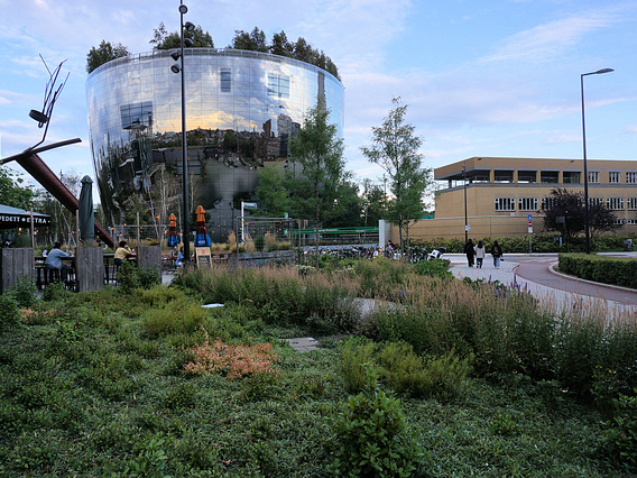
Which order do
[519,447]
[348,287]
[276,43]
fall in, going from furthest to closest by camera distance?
1. [276,43]
2. [348,287]
3. [519,447]

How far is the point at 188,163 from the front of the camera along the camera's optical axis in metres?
56.3

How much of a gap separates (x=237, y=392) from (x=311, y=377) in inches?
32.4

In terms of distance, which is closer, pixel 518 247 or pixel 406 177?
pixel 406 177

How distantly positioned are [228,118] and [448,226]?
3280cm

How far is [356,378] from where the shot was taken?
438 centimetres

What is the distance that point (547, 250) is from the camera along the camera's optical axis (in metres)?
44.0

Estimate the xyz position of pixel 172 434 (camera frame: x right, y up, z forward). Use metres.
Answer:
(-1.15, -1.53, 3.32)

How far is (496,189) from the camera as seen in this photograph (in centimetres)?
5677

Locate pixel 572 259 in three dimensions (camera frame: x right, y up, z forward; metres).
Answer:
(11.55, -0.94, 19.94)

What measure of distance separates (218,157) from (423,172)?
1529 inches

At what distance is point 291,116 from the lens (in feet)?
201

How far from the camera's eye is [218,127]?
2250 inches

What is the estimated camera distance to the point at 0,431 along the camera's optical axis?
336 centimetres

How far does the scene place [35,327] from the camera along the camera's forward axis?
7.04 meters

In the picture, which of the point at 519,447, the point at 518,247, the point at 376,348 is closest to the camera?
the point at 519,447

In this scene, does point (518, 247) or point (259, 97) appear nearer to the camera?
point (518, 247)

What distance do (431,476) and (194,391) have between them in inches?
91.5

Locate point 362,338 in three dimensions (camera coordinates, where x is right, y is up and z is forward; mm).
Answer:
(683, -1539, 6680)

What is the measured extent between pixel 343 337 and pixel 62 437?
441 cm

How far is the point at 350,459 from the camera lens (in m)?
2.78

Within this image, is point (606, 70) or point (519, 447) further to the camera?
point (606, 70)

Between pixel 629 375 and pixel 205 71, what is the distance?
60582 mm
